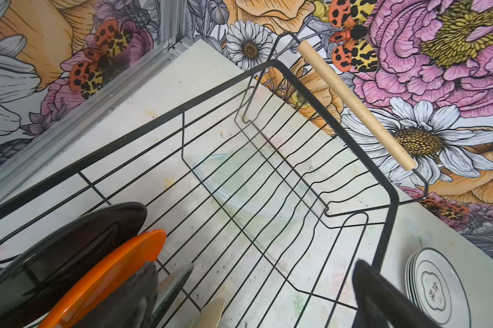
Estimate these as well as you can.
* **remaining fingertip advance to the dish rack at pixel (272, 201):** 10.5 in
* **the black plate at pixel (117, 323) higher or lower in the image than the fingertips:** lower
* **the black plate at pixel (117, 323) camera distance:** 2.6 in
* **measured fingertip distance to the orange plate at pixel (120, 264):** 6.0 in
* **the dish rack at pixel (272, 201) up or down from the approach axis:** down
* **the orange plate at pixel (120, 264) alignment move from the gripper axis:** left 4.7 in / down 2.8 in
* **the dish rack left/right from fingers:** right 1.5 in
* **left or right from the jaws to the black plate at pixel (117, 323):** left
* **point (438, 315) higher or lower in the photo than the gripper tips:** lower
